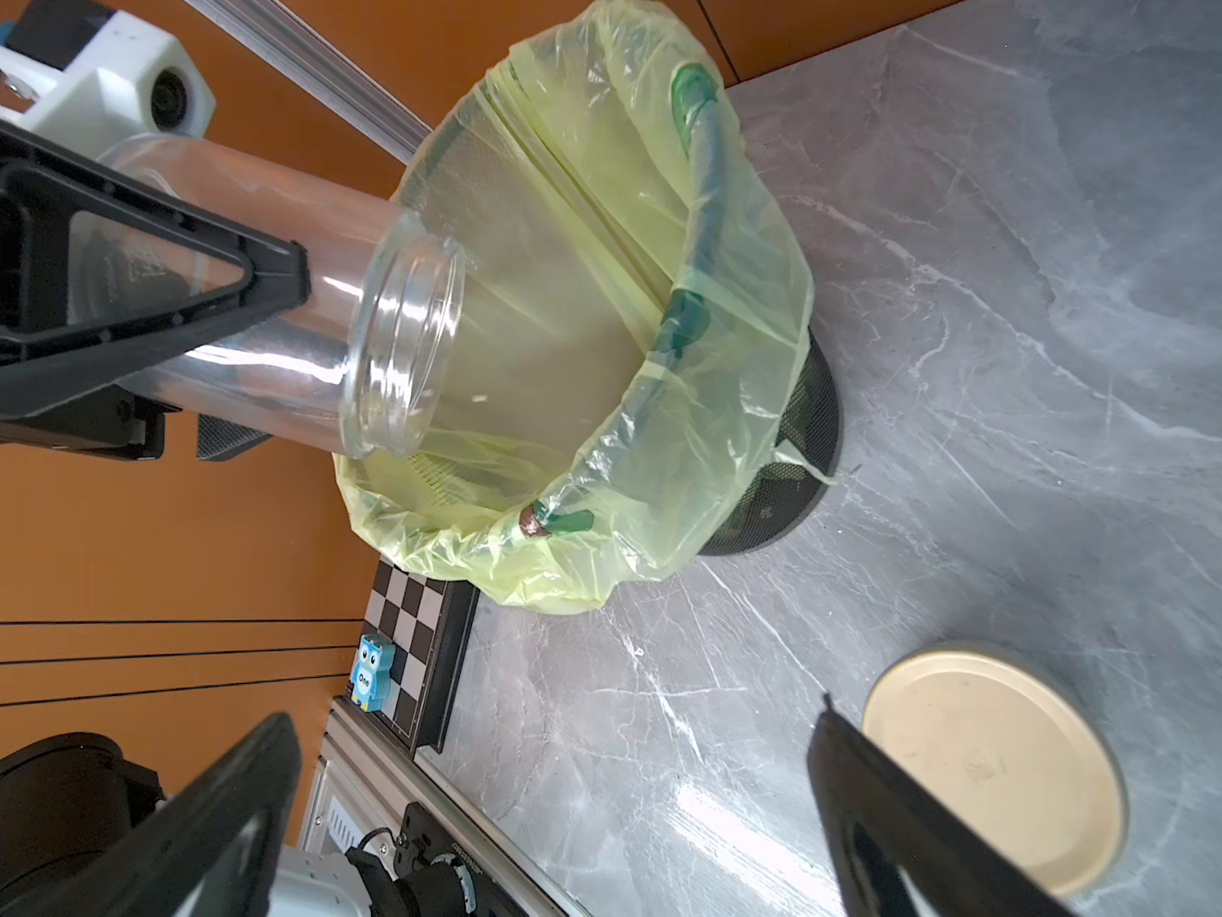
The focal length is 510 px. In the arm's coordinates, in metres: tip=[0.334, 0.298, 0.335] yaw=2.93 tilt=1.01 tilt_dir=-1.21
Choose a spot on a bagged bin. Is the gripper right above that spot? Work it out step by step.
Bagged bin: at (707, 231)
Spot straight below the gripper: (890, 671)
Gap right in the image ~ 0.018 m, ignoring height (the point only appears left of the landing spot because of the viewpoint)
Gap up in the image ~ 0.129 m
Image right, in the arm's axes = (cos(yaw), sin(yaw)) = (cos(2.93), sin(2.93)) = (-0.978, 0.210)
Image up, in the arm's axes = (-sin(yaw), cos(yaw)) = (-0.210, -0.978)
Move = gap right * image right + gap up * image up = 0.018 * (-0.978, 0.210) + 0.129 * (-0.210, -0.978) = (-0.045, -0.122) m
Target = tip + move = (0.334, 0.298) + (-0.045, -0.122) = (0.289, 0.176) m
Distance to move = sqrt((-0.045)**2 + (-0.122)**2) = 0.130 m
Lined up (within 0.02 m)? 0.130 >= 0.02, so no
